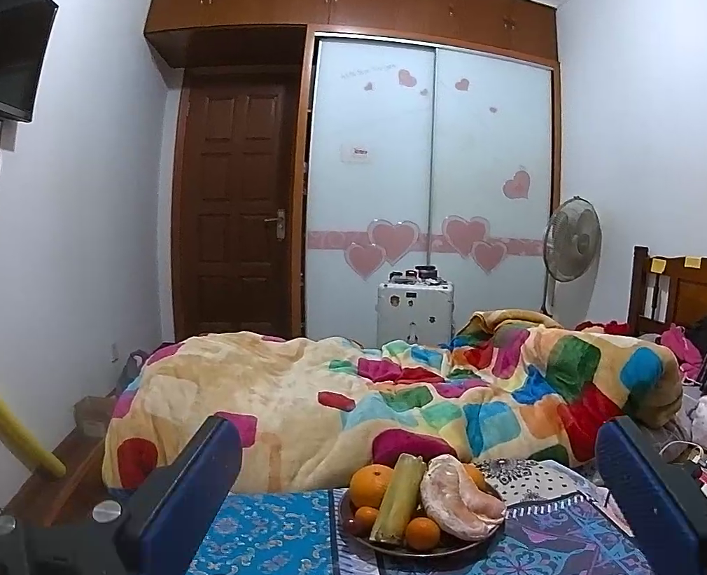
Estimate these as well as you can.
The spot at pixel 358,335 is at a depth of 237.8 cm.
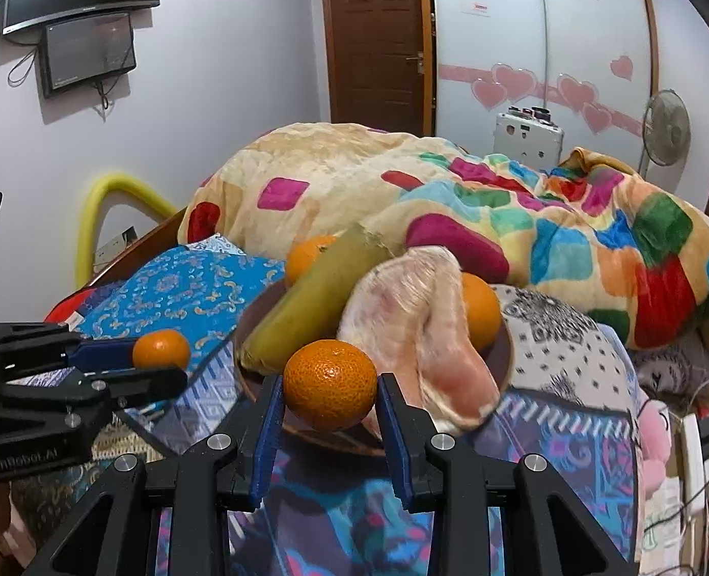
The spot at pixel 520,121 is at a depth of 126.7 cm.
